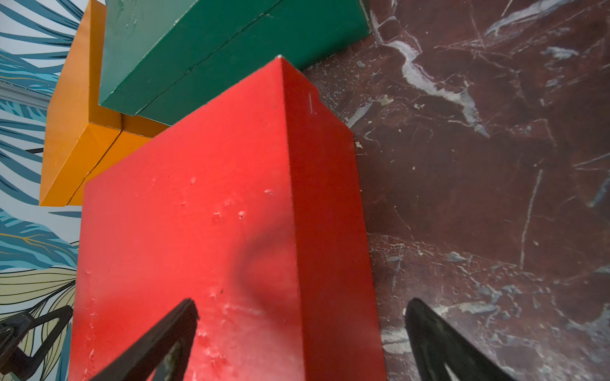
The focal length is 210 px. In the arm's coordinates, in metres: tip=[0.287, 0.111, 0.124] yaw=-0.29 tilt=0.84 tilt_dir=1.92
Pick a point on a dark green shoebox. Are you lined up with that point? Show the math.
Dark green shoebox: pixel (183, 48)
Spot straight below the gripper: (346, 284)
Offset right in the image ~ -0.143 m
Offset up in the image ~ 0.194 m
Image right, in the arm's axes = (cos(yaw), sin(yaw)) = (cos(-0.29), sin(-0.29)) = (0.958, -0.286)
Image up, in the arm's axes = (-sin(yaw), cos(yaw)) = (0.286, 0.958)
Move = offset right * image right + offset up * image up = -0.143 * (0.958, -0.286) + 0.194 * (0.286, 0.958) = (-0.082, 0.227) m
Target = tip + move = (0.287, 0.111) + (-0.082, 0.227) = (0.205, 0.338) m
Distance to move = sqrt((-0.082)**2 + 0.227**2) = 0.241 m
Lined up (within 0.02 m)? 0.241 >= 0.02, so no
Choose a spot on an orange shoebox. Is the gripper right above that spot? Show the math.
Orange shoebox: pixel (92, 135)
Spot straight below the gripper: (346, 284)
Offset right in the image ~ -0.393 m
Offset up in the image ~ 0.163 m
Image right, in the arm's axes = (cos(yaw), sin(yaw)) = (cos(-0.29), sin(-0.29)) = (0.958, -0.286)
Image up, in the arm's axes = (-sin(yaw), cos(yaw)) = (0.286, 0.958)
Move = offset right * image right + offset up * image up = -0.393 * (0.958, -0.286) + 0.163 * (0.286, 0.958) = (-0.330, 0.269) m
Target = tip + move = (0.287, 0.111) + (-0.330, 0.269) = (-0.043, 0.380) m
Distance to move = sqrt((-0.330)**2 + 0.269**2) = 0.426 m
Lined up (within 0.02 m)? 0.426 >= 0.02, so no
